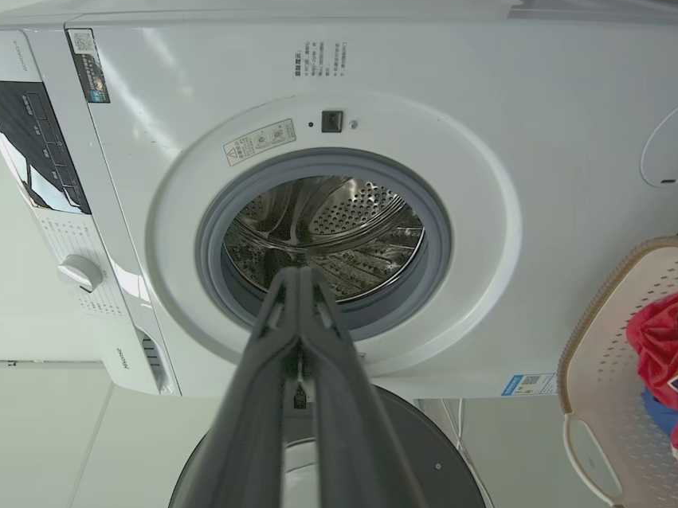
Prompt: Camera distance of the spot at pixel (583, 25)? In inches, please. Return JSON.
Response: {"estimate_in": 14.4}

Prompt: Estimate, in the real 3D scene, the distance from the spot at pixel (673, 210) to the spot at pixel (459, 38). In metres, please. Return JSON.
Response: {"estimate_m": 0.363}

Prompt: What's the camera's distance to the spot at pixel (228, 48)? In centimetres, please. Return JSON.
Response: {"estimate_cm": 34.0}

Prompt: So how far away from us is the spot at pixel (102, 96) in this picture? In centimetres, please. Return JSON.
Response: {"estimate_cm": 35.6}

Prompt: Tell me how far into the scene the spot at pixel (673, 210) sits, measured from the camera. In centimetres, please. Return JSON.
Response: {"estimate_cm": 51.2}

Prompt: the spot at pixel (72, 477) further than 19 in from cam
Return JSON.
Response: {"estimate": true}

